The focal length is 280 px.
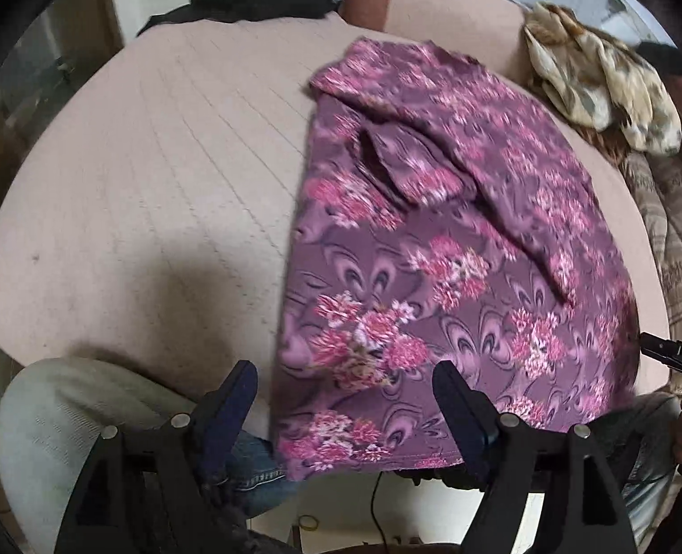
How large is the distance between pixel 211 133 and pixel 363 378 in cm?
22.8

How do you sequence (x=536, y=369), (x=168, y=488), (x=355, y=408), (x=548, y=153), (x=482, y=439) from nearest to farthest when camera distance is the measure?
(x=168, y=488)
(x=482, y=439)
(x=355, y=408)
(x=536, y=369)
(x=548, y=153)

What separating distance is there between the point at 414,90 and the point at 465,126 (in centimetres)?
7.0

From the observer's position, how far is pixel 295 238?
0.594ft

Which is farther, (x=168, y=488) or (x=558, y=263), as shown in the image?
(x=558, y=263)

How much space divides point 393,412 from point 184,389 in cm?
12.5

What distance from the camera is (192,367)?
14.0 cm

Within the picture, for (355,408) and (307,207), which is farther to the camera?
(307,207)

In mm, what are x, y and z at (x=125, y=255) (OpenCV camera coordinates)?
(-155, -17, 152)

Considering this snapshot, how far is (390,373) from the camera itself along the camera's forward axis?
0.516 ft

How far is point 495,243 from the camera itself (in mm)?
218

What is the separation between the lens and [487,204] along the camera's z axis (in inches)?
8.54

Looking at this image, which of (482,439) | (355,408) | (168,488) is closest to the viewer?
(168,488)

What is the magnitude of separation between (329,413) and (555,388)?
198 mm

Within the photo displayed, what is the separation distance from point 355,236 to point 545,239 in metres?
0.190

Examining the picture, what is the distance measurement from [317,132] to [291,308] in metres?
0.154

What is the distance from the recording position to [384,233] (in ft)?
0.646

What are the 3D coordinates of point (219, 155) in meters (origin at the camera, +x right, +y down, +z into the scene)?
(-0.098, -0.099, 0.191)

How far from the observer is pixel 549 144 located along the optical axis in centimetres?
31.2

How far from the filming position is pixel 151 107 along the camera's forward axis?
0.187 metres

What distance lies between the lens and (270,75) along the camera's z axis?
0.776 ft

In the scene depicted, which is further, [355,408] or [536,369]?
[536,369]

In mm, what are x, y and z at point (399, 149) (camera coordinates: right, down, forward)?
(48, -106, 206)
